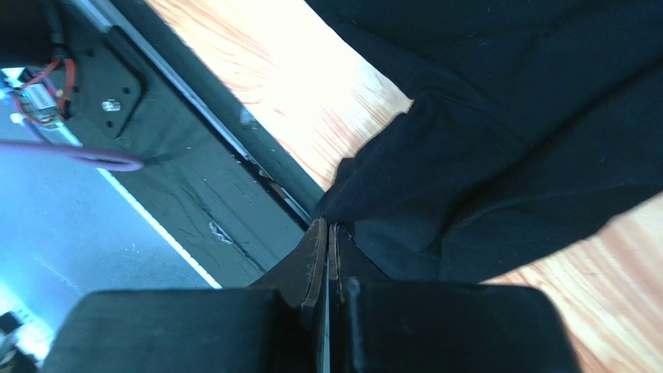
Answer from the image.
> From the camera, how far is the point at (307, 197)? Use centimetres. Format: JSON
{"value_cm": 27.1}
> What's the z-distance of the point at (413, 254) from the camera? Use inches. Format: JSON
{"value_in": 9.6}
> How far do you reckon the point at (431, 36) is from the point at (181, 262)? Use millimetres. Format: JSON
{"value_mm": 297}
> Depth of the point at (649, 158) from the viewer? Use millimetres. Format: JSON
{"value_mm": 171}
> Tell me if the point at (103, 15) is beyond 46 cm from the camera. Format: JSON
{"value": false}
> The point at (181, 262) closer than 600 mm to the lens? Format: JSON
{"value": true}
